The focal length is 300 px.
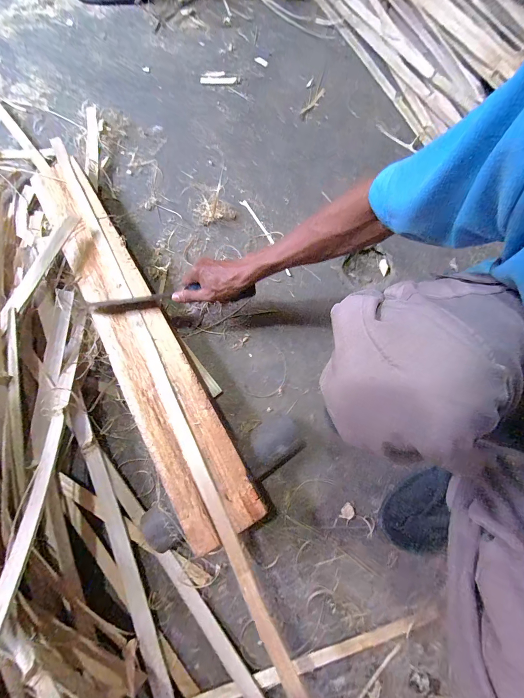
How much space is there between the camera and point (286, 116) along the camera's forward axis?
79.0 cm

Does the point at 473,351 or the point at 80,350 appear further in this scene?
the point at 80,350

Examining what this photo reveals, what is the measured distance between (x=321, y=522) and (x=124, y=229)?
2.370 ft

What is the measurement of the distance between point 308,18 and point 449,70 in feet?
1.497

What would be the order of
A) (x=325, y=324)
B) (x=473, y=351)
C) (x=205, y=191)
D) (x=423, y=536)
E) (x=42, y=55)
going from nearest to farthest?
(x=473, y=351) < (x=423, y=536) < (x=325, y=324) < (x=205, y=191) < (x=42, y=55)

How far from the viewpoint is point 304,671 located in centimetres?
44.7

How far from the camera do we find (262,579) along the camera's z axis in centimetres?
48.9

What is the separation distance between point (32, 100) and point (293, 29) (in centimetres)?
76.9

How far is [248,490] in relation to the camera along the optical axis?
42.6 cm

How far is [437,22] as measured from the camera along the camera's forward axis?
0.805m

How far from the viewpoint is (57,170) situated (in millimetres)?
647

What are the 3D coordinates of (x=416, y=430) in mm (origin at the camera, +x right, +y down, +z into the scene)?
(92, 49, 177)

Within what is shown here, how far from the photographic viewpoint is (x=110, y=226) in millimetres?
594

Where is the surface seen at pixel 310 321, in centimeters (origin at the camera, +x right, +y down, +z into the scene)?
(10.5, -5.8, 63.9)

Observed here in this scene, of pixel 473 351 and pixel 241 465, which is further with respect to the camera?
pixel 241 465

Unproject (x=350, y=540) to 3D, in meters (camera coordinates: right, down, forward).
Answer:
(0.152, 0.331, 0.513)

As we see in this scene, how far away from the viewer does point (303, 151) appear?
0.767 m

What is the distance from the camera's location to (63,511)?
485mm

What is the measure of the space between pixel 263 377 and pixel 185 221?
0.410 metres

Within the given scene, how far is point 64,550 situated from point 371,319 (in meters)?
0.566

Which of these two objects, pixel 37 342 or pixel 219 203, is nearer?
pixel 37 342

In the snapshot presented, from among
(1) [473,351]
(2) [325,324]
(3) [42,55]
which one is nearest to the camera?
(1) [473,351]

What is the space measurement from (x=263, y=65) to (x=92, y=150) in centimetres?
54.4
